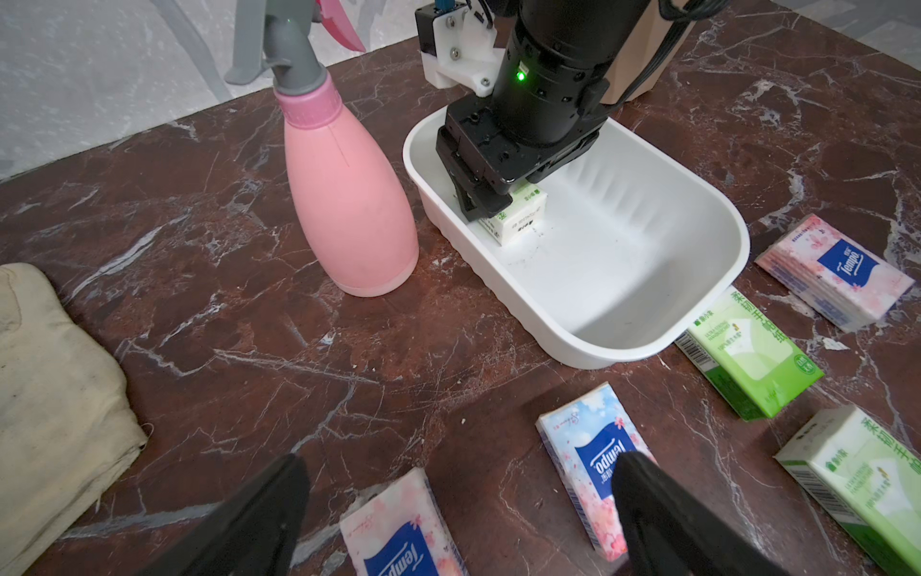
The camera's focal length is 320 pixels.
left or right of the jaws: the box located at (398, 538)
Left, I think.
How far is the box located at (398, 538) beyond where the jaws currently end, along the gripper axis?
Estimated 3.5 cm.
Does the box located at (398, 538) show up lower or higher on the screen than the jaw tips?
The box located at (398, 538) is lower in the picture.
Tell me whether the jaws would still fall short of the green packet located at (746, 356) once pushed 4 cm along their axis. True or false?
True.
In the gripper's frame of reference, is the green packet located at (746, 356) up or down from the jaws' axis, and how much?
It's 4.7 cm down.
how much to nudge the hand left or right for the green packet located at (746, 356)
About 19.0 cm right, I think.
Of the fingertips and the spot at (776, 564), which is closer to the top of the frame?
The fingertips are nearer the top of the frame than the spot at (776, 564).
